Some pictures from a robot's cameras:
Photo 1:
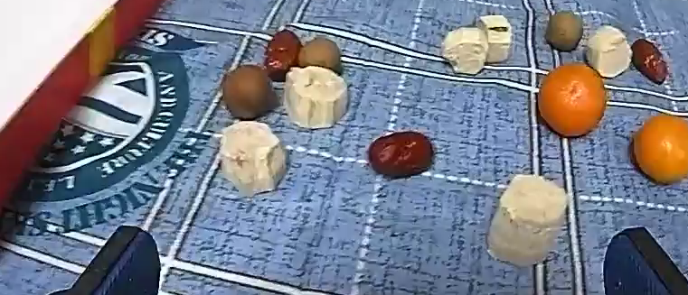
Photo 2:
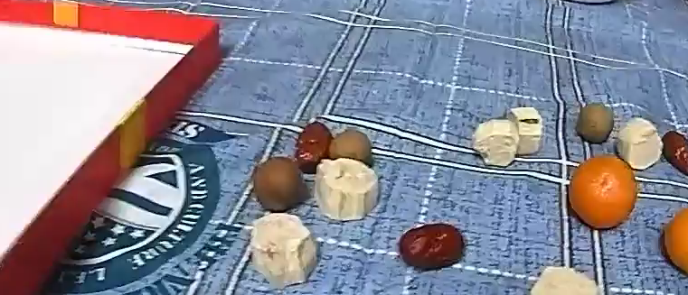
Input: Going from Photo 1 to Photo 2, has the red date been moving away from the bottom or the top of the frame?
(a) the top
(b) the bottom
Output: (a)
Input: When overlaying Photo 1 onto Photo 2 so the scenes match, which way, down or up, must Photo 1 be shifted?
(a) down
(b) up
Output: (a)
